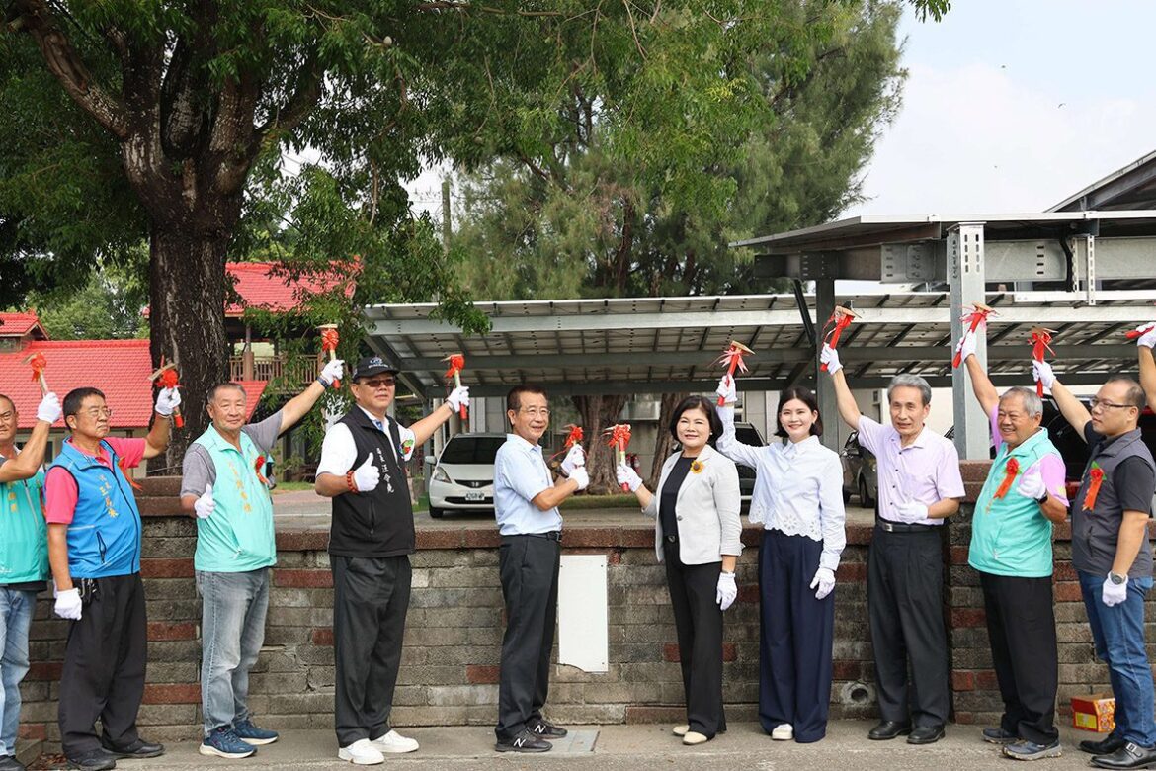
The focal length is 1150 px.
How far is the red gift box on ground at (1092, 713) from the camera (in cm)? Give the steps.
Opposite edges: (1071, 713), (1114, 713)
Actual size: about 22.0 cm
Size in pixels = 1114 - 1071 = 43 px
Distance from the camera = focal length * actual size / size in pixels = 1150 * 22.0 / 43 = 588.4 cm
